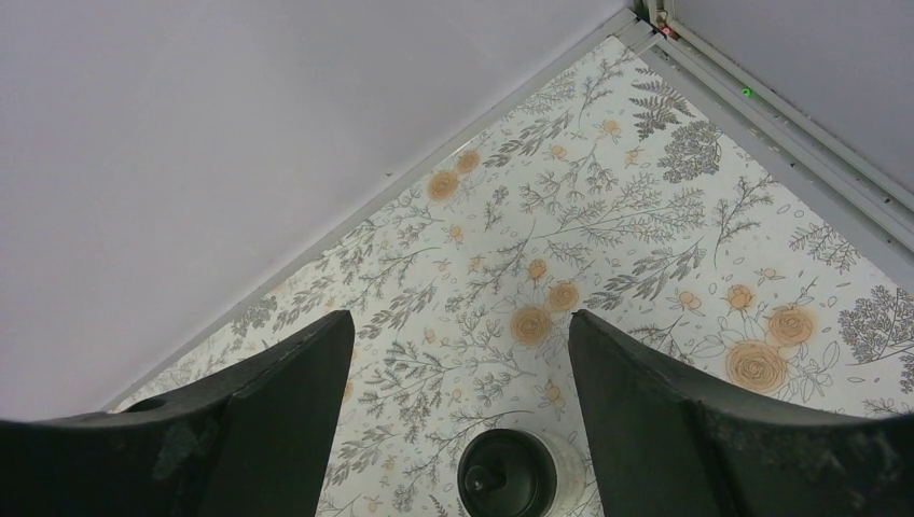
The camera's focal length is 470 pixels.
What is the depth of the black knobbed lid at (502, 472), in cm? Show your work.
True size ~ 6.3 cm
Edges: (458, 472), (555, 472)
Apparent size = 555 - 458 = 97 px
Distance from the camera = focal length * true size / apparent size = 470 * 6.3 / 97 = 30.5 cm
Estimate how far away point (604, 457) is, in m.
0.11
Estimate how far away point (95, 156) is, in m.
0.41
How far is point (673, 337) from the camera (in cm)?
38.2
